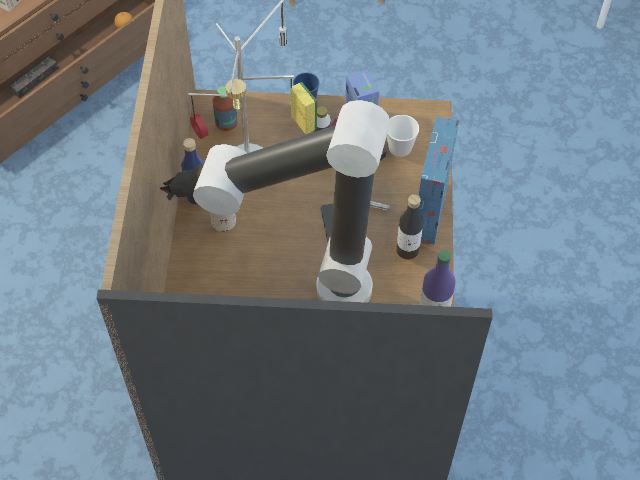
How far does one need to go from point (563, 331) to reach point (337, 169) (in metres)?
1.76

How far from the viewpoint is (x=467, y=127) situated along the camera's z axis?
4274 millimetres

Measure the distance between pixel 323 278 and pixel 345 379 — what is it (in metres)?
0.36

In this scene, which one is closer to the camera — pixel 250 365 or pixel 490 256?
pixel 250 365

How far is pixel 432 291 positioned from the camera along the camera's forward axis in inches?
102.20

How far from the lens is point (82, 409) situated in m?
3.62

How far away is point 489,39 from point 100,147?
5.390 ft

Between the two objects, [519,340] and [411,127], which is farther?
[519,340]

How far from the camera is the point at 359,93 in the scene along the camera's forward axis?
295.7 cm

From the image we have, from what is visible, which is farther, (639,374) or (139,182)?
(639,374)

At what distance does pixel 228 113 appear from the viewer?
119.44 inches

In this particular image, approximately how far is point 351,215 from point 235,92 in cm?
39.6

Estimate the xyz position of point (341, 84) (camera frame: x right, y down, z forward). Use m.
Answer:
(0.086, -0.622, 4.391)

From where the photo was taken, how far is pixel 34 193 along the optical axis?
4.10 m

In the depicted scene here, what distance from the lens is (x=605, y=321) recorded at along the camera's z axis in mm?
3810

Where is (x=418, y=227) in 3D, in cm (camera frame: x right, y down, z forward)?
(24.7, -3.1, 275.1)

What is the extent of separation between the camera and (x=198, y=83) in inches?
172.89
